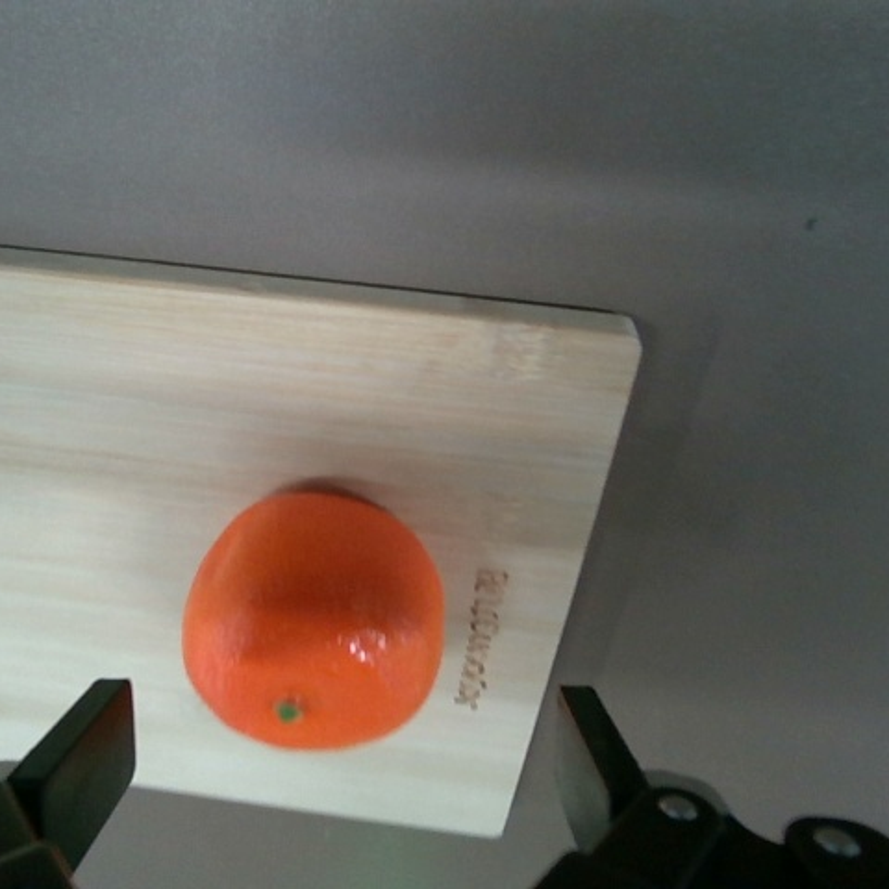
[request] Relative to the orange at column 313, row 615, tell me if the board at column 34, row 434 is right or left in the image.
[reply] left
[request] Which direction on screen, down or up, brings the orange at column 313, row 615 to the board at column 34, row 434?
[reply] up
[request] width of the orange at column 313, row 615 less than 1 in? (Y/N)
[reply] N
